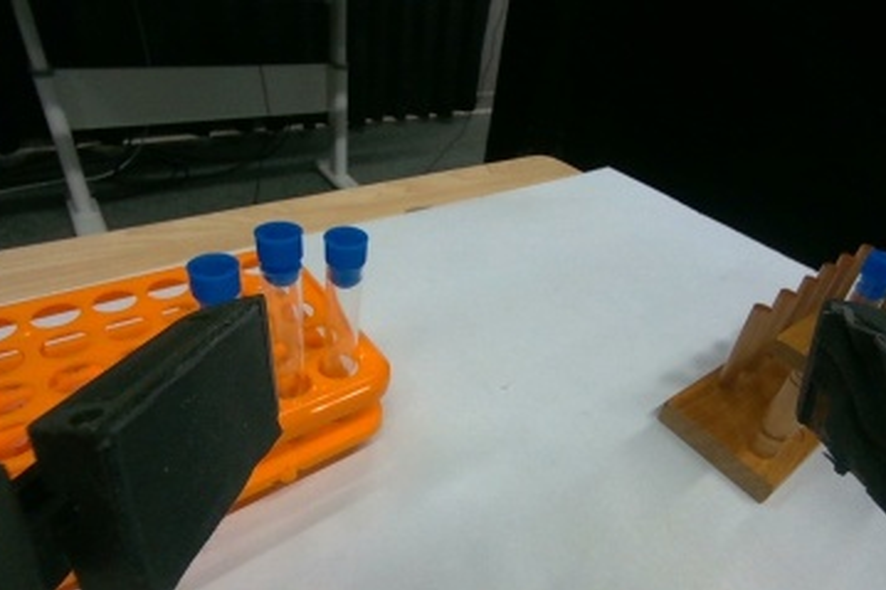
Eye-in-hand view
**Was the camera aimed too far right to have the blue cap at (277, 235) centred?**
yes

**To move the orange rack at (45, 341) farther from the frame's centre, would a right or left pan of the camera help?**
right

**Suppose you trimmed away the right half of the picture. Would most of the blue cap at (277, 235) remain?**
yes

